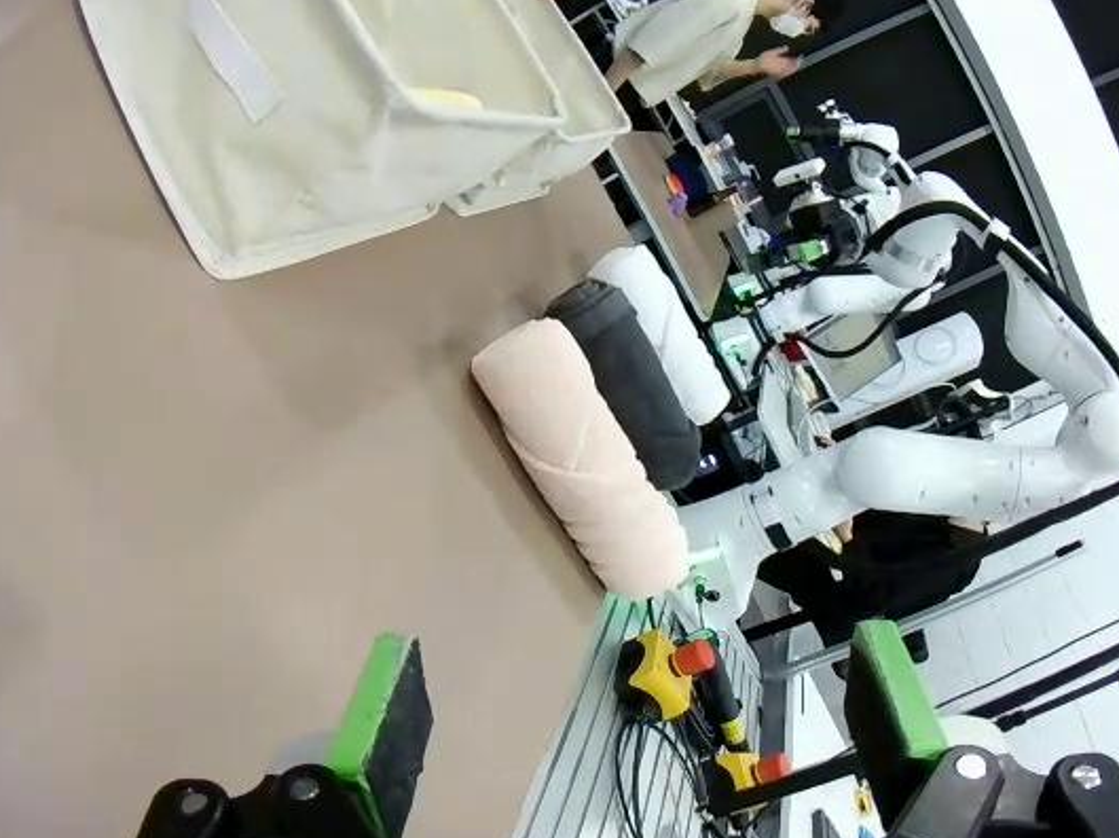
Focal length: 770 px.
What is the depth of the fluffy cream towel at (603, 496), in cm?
55.4
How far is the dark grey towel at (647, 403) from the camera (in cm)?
70.8
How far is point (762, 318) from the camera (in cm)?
212.9
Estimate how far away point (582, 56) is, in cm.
78.0
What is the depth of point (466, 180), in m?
0.495
